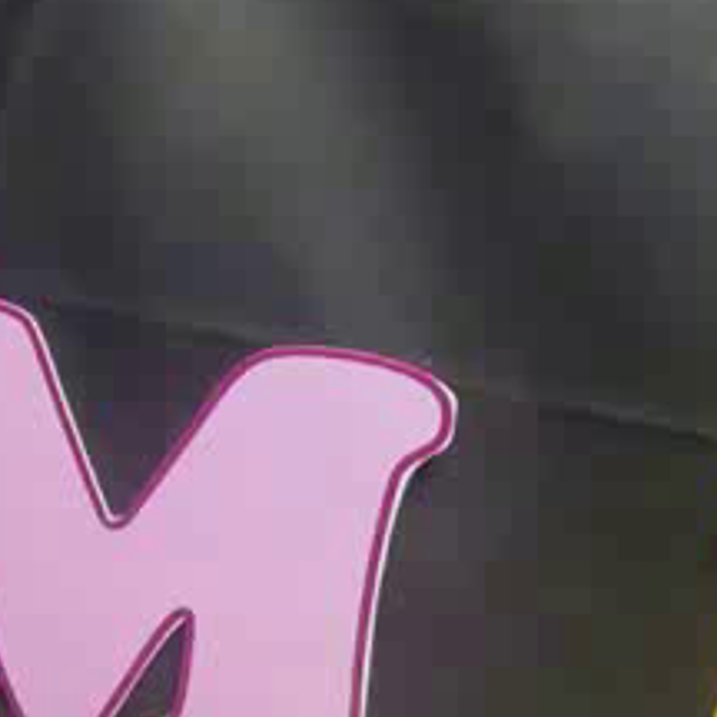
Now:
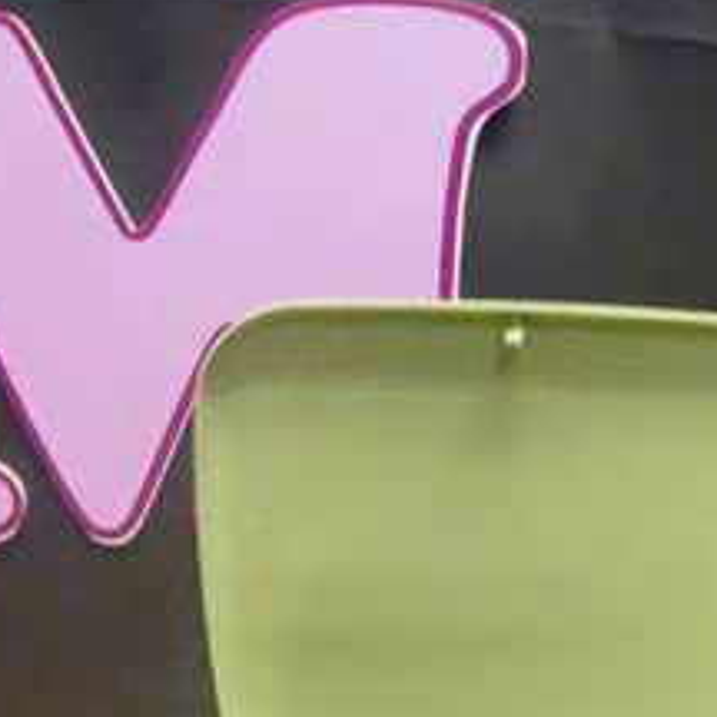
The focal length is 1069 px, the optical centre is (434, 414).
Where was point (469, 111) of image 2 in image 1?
[402, 461]
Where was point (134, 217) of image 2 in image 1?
[112, 510]
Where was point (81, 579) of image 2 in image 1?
out of view
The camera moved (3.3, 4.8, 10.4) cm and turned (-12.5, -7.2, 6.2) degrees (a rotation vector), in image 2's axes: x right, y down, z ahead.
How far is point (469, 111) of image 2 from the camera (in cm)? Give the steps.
Same point in image 1: (402, 461)
Lens distortion: too large to triangulate
Depth by eye ≈ 44.9 cm
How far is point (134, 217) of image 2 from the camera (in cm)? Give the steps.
Same point in image 1: (112, 510)
Lens distortion: too large to triangulate
Depth by eye ≈ 46.3 cm
